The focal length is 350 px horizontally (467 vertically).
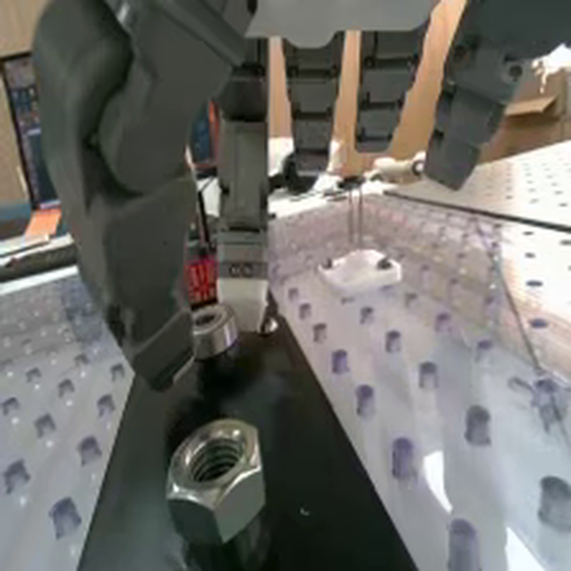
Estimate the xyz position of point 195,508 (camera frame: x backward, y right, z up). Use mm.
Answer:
(-63, -17, -31)

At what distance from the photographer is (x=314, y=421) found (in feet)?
0.335

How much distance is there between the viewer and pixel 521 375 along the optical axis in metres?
0.113

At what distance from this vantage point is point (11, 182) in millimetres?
2205

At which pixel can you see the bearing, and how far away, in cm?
(215, 330), 12.8 cm

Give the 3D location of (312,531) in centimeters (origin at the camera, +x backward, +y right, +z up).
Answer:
(-7.4, 0.5, -4.0)

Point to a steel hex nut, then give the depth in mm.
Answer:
(220, 480), 65 mm

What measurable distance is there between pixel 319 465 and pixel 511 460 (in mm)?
49

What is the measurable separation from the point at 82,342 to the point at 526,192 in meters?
0.358

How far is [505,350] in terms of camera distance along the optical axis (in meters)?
0.126

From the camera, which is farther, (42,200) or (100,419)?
(42,200)

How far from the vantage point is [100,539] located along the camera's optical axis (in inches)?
3.20

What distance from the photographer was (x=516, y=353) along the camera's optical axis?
0.123m

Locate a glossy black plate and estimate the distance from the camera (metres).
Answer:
[299,490], 0.083 metres

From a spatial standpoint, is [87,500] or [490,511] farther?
[87,500]

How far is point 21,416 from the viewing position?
0.153 m

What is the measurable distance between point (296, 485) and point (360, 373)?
5.5 centimetres

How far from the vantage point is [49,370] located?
0.614 ft

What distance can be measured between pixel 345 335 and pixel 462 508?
81 mm

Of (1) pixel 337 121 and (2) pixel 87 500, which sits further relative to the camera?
(1) pixel 337 121
